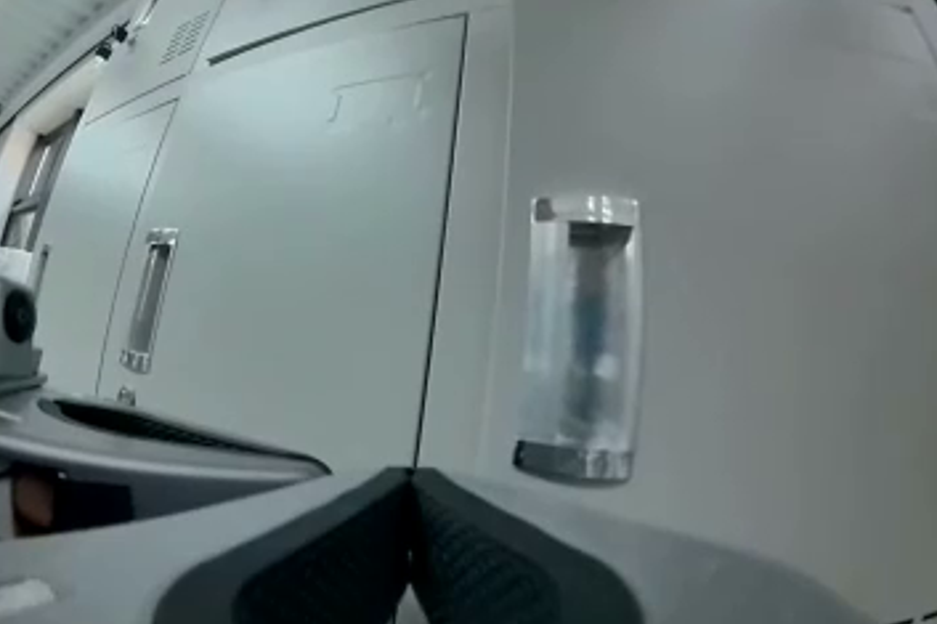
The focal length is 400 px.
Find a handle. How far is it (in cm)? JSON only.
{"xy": [585, 240], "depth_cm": 16.8}
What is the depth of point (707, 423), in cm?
12.9
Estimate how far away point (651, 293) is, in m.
0.151
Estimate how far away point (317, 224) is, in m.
0.229
